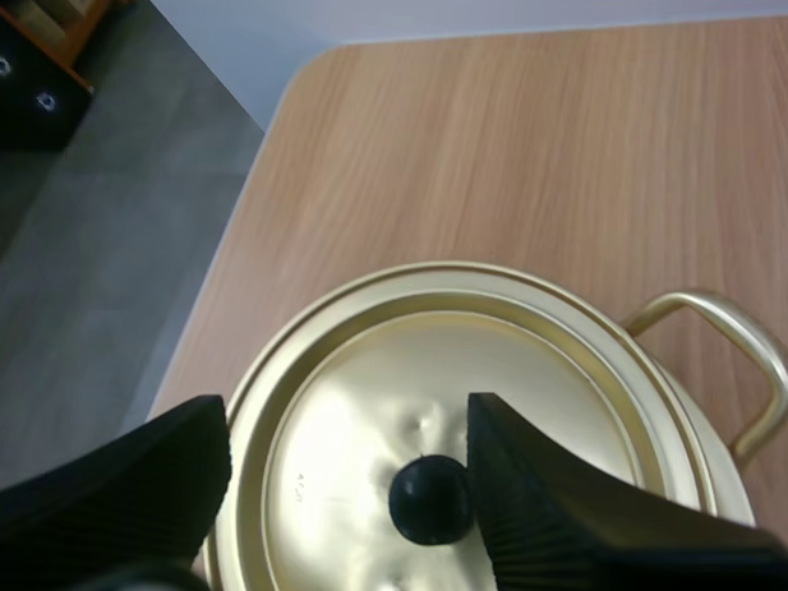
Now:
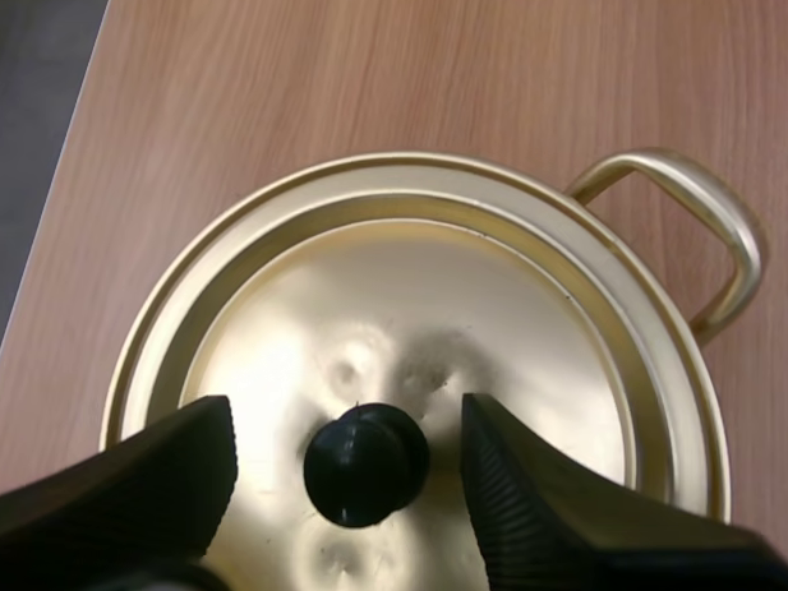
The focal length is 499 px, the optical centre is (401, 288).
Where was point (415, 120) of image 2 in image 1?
[507, 243]
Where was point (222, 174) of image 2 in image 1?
[343, 280]
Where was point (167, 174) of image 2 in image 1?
[298, 278]
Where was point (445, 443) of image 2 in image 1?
hidden
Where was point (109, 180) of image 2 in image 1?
[250, 281]
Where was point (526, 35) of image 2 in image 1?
[602, 176]
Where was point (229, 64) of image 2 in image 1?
[353, 194]
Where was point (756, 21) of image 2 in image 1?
out of view
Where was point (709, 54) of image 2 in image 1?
[764, 194]
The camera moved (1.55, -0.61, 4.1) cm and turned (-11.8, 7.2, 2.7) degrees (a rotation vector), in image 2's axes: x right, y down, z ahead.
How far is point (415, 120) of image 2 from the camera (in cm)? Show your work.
Same point in image 1: (507, 243)
Lens distortion: small
Corrected for the turn = (507, 243) rotated by (11.8, -7.2, -2.7) degrees = (441, 134)
Parallax in x = 441 − 415 = 26 px
Pixels from centre = 441 − 401 = 40 px
Depth = (focal length × move right − pixels from centre × move ahead) / parallax = (499 × 1.55 − 40 × 4.1) / 26 = (773.45 − 164) / 26 = 609.45 / 26 = 23.4 cm
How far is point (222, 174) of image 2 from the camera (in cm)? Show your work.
Same point in image 1: (343, 280)
Lens distortion: small
Corrected for the turn = (343, 280) rotated by (11.8, -7.2, -2.7) degrees = (273, 178)
Parallax in x = 273 − 222 = 51 px
Pixels from centre = 273 − 401 = -128 px
Depth = (focal length × move right − pixels from centre × move ahead) / parallax = (499 × 1.55 − (-128) × 4.1) / 51 = (773.45 − (-524.8)) / 51 = 1298.25 / 51 = 25.5 cm
